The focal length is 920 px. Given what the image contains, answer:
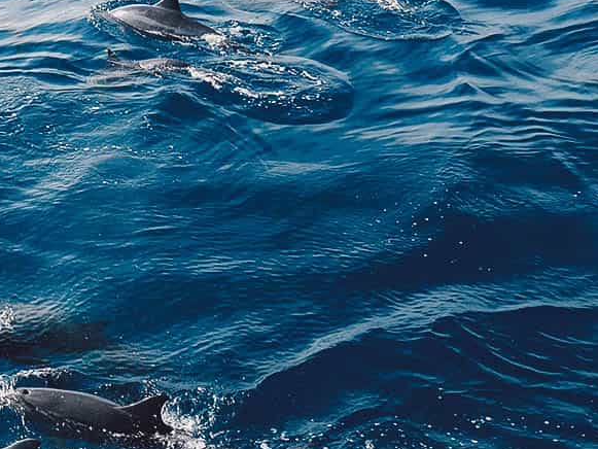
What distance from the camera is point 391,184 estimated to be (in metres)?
19.6

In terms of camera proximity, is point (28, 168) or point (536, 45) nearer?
point (28, 168)

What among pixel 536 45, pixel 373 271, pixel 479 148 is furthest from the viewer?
pixel 536 45

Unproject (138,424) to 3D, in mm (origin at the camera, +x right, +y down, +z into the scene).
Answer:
(-2282, 2846, 12954)

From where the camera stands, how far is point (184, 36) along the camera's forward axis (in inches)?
994

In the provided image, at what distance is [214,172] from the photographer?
65.7 feet

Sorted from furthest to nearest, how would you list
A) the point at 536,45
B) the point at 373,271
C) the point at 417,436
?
the point at 536,45, the point at 373,271, the point at 417,436

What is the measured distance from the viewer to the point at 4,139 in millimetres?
20798

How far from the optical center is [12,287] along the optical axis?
16276 millimetres

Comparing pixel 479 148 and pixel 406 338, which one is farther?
pixel 479 148

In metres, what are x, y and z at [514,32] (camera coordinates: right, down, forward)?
(6.00, -5.40, 26.73)

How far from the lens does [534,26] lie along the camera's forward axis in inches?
1070

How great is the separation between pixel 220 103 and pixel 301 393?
394 inches

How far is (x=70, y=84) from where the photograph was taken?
23.2m

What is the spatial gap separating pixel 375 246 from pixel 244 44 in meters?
9.58

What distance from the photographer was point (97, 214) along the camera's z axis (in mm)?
18461

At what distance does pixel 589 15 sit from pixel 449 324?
50.7 feet

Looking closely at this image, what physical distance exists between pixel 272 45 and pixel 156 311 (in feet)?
37.4

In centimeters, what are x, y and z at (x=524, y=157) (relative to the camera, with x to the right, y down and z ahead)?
(481, -145, 2047)

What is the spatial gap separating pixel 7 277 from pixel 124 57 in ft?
32.2

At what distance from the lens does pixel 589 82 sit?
23452mm

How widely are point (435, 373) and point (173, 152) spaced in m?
8.69

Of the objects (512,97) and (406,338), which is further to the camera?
(512,97)
